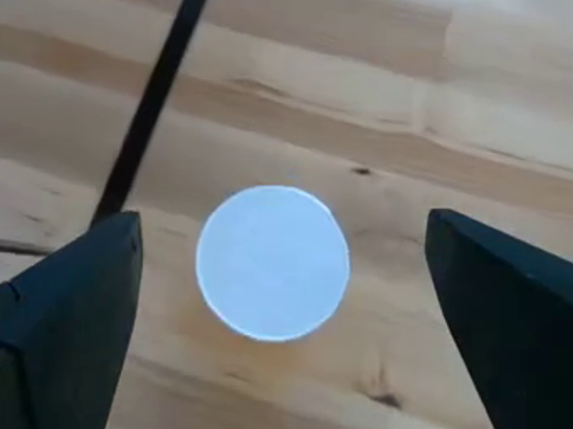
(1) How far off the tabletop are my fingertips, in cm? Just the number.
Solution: 11.7
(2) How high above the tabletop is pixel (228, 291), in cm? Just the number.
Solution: 6.9
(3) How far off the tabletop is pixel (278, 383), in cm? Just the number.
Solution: 0.0
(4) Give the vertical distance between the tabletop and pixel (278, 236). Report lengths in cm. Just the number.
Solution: 6.8
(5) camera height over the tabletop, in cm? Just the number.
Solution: 22.7
